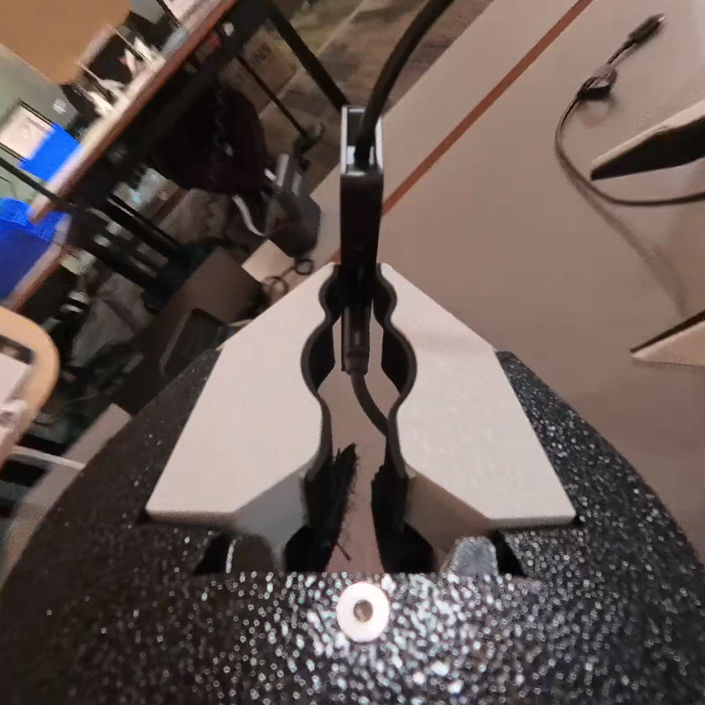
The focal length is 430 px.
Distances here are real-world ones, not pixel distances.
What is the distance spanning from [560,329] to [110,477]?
27.3 cm

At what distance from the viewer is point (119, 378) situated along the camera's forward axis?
240.3 centimetres

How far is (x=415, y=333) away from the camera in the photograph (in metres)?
0.101

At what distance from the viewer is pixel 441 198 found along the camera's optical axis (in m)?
0.414

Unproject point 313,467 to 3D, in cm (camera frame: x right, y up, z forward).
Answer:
(-0.6, -1.8, 7.3)

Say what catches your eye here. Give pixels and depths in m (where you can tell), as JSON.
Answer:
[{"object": "slim black USB hub", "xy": [361, 220], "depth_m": 0.108}, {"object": "thin black cable", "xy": [596, 86]}]

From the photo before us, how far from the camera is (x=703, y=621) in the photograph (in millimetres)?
55

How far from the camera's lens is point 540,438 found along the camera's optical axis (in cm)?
7.7

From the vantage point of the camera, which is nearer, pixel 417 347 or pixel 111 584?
pixel 111 584

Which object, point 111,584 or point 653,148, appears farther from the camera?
point 653,148

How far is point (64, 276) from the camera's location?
1.587 m

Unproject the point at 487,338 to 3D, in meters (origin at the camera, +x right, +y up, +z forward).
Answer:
(0.098, 0.012, 0.310)

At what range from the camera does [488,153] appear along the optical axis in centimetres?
40.2

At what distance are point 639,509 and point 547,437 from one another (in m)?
0.016

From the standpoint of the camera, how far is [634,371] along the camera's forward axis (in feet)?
0.790

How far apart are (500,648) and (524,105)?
47.3 centimetres

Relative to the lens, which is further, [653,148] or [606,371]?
[606,371]

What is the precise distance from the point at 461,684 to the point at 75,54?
1.694m
